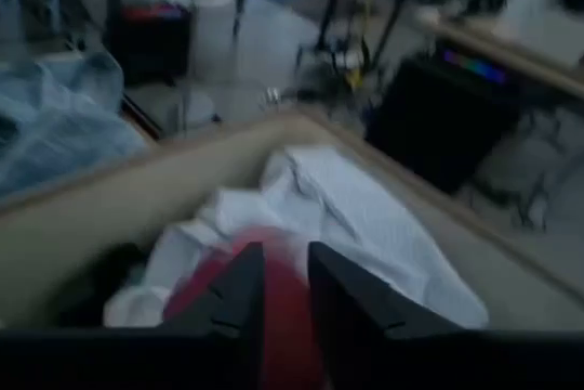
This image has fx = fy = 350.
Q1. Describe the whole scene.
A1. A dark two-fingered gripper points into a light-coloured, open-topped bin or box holding crumpled white fabric and a red item. Beyond its walls are clear, crinkled plastic on the left and dark equipment with coloured lights on the right. The picture is dim and blurry.

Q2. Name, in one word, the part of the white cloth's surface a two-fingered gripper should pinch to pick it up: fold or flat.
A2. Fold

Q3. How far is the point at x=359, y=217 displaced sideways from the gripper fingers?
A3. Best guess: 7.0 cm to the right.

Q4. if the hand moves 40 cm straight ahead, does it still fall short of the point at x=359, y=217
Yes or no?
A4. No.

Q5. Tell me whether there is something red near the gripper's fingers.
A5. Yes, there is.

